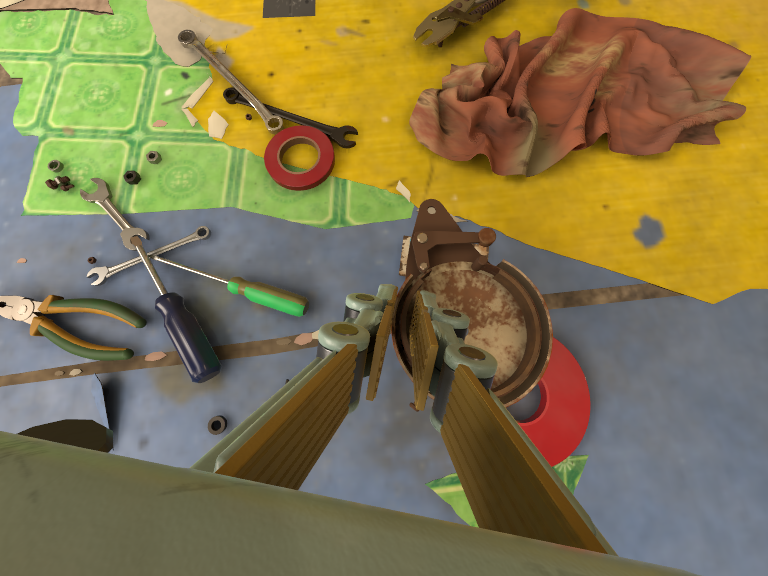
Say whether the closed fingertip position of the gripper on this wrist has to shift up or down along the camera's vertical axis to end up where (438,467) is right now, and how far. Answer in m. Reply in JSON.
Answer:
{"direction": "down", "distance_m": 0.159}

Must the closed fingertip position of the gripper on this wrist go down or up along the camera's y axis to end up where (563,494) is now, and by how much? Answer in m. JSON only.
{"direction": "down", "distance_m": 0.022}

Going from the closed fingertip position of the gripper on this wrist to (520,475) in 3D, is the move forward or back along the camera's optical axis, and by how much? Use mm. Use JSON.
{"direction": "back", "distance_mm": 127}

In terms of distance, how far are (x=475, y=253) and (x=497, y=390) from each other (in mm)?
103

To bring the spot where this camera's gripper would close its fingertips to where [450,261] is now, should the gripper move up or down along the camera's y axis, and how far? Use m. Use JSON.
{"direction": "up", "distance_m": 0.042}

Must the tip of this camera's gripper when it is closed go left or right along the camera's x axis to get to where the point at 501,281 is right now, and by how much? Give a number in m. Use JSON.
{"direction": "right", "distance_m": 0.076}

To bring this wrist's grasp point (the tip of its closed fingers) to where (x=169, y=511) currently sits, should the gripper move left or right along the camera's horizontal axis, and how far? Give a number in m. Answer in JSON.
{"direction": "left", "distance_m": 0.030}

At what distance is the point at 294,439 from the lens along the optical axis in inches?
3.02

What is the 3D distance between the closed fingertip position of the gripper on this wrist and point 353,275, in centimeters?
16.5

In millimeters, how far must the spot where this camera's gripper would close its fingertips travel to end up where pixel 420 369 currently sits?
60

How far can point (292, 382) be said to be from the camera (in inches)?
3.95

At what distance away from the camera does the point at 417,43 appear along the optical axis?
1.399 feet

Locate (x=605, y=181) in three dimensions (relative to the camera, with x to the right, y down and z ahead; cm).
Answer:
(27.3, -13.1, 37.7)

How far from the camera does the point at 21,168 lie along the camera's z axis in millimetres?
387

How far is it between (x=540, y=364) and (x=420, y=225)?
5.29 inches

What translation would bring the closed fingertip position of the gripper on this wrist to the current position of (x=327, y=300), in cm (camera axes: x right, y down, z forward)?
(-7.6, -0.7, 14.8)

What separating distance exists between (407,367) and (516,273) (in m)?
0.10

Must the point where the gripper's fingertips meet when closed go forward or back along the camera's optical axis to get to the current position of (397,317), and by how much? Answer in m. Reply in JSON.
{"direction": "forward", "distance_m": 0.030}

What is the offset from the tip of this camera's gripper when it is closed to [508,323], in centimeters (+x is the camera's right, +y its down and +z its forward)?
(8.1, 0.6, 3.2)

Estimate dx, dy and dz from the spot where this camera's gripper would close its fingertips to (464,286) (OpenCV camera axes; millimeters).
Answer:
(50, -22, 39)
